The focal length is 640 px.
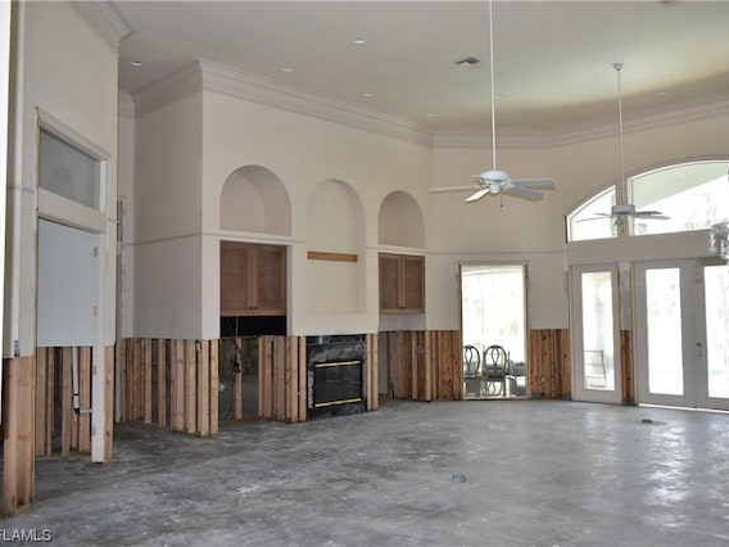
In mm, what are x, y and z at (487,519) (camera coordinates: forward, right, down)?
(4873, 931, 1867)

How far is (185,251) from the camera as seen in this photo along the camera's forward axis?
8.59m

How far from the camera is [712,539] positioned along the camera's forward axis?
435 cm

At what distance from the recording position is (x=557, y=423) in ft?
29.4

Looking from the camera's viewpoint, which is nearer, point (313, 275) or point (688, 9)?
point (688, 9)

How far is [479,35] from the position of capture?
7.63 metres

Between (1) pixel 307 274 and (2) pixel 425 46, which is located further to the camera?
(1) pixel 307 274

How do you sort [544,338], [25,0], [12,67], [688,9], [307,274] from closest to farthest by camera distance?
[12,67], [25,0], [688,9], [307,274], [544,338]

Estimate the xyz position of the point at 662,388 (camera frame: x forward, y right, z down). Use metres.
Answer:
(10.31, 4.82, 1.86)

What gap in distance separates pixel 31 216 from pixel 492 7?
4.97m

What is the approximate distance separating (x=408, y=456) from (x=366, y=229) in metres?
4.32

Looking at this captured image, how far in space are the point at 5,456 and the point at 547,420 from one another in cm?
682

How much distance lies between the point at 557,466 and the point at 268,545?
3.31 metres

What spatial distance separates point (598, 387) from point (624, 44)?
18.8 feet

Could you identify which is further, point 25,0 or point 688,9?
point 688,9

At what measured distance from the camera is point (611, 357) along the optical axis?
10.8m

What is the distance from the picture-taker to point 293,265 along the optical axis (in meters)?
9.26

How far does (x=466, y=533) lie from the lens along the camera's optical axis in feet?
15.0

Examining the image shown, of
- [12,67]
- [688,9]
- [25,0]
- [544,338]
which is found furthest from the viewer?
[544,338]

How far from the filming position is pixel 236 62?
8.37 m

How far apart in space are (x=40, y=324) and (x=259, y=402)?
378cm

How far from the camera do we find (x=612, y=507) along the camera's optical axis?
507 centimetres

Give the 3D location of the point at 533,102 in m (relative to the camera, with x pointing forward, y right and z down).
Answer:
(10.11, 2.66, -2.70)
